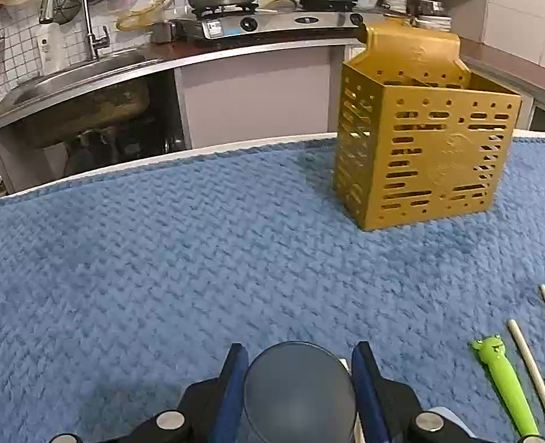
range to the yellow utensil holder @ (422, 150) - 27 centimetres.
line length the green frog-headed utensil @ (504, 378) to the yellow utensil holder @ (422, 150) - 18 centimetres.
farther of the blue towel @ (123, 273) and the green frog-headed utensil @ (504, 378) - The blue towel.
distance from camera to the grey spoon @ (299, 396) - 11 centimetres.
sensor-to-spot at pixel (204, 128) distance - 113 centimetres.
